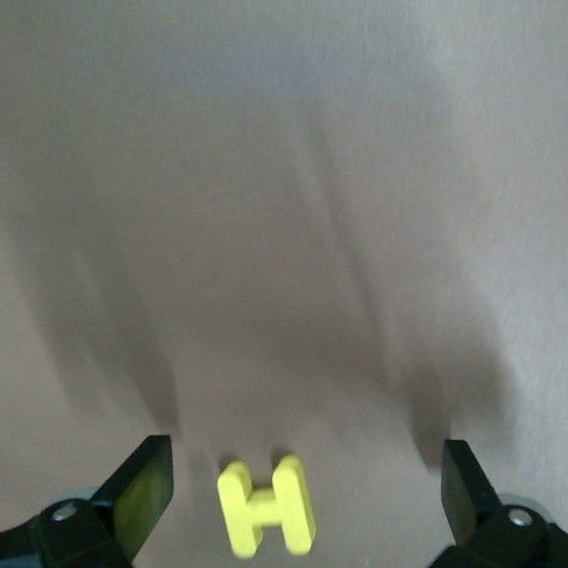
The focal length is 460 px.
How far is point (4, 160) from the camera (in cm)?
16.1
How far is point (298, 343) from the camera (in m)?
0.155
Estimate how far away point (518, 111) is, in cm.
13.5
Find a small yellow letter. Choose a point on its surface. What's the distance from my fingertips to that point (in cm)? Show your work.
Where the fingertips would meet: pixel (308, 462), depth ≈ 16.4 cm
Small yellow letter: pixel (251, 509), depth ≈ 15.7 cm
Ahead = object depth − fingertip depth = 15.7 − 16.4 = -0.7 cm
Right of the fingertips ≈ -1.9 cm
Down from the fingertips ≈ 1.4 cm
Distance = √(ahead² + right² + down²) = √((-0.7)² + (-1.9)² + 1.4²) = 2.5 cm
